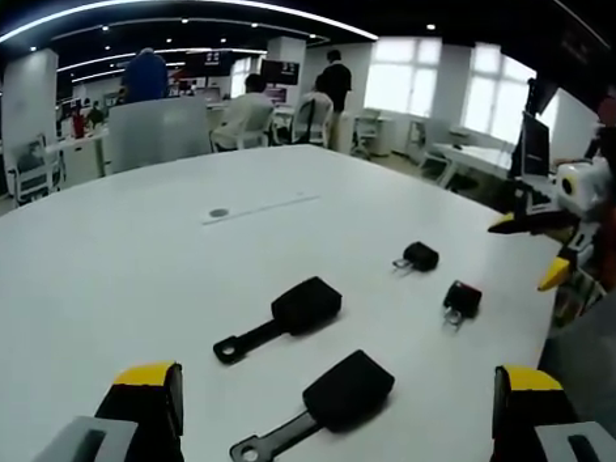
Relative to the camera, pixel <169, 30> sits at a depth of 3998 millimeters.
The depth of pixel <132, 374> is 77 millimeters.
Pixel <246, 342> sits 273 millimeters from the camera.
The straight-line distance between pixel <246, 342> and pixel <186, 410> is 100 millimeters.
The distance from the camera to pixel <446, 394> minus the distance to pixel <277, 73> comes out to -3166 millimeters.
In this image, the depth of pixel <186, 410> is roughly 196 millimeters.
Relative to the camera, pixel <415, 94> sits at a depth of 4105 millimeters.
